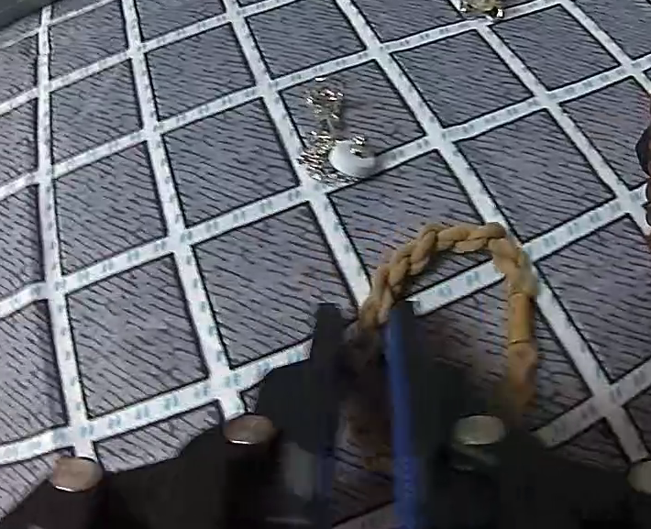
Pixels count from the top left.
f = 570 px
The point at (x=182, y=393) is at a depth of 0.131 metres.
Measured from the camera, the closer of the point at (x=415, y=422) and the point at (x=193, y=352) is the point at (x=415, y=422).
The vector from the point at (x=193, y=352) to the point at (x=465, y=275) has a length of 0.069 metres.
